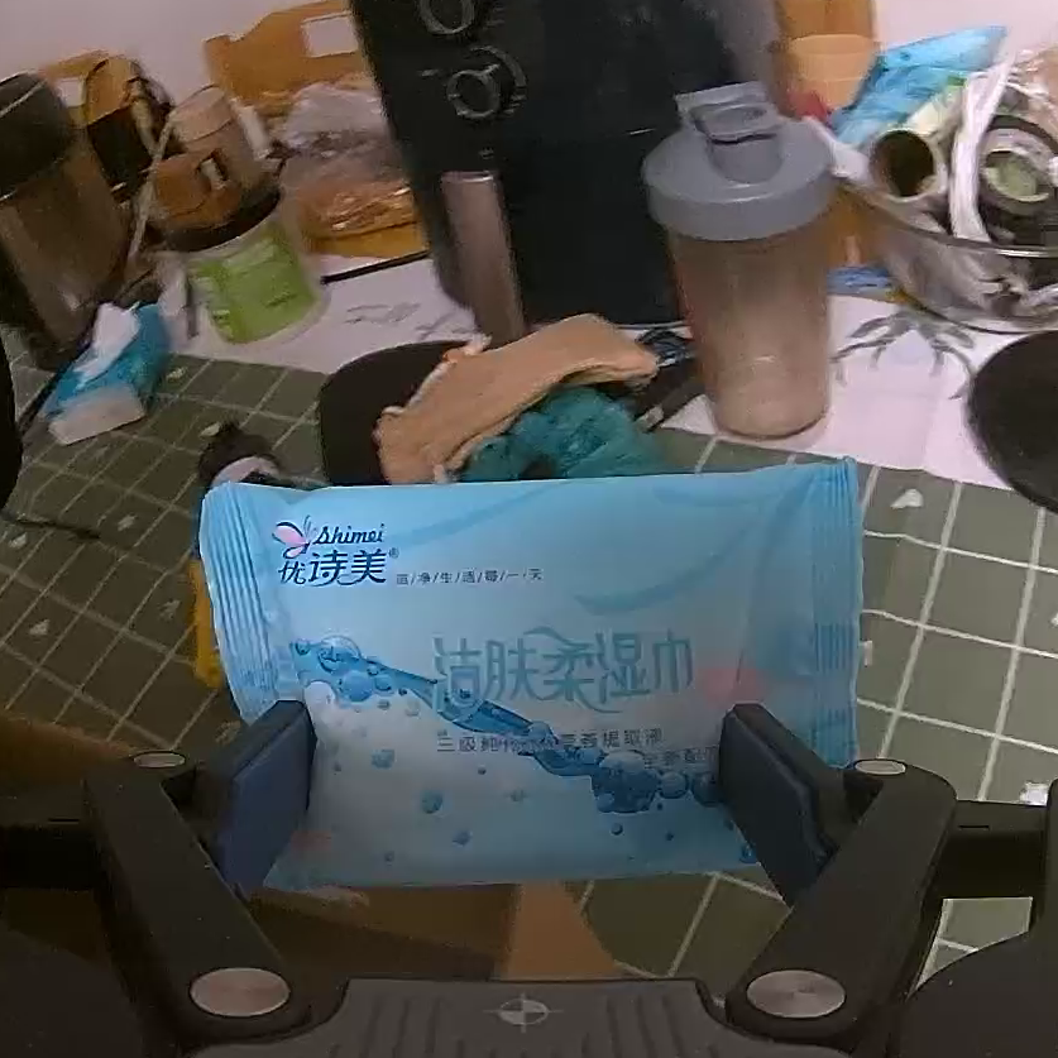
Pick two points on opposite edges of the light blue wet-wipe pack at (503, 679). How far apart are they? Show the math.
Actual span ≈ 10.5 cm
Edge pixels: (230, 691), (861, 665)
Span in the image = √((861 − 230)² + (691 − 665)²) = 632 px
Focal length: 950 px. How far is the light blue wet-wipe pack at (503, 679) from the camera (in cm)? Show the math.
Depth = focal length × actual span / span in the image = 950 × 10.5 / 632 = 15.8 cm
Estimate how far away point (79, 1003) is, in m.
0.056
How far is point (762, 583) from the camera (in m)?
0.151
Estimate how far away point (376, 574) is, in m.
0.149
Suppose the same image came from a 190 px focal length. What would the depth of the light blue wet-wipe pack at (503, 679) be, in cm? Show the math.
Depth = focal length × actual span / span in the image = 190 × 10.5 / 632 = 3.2 cm
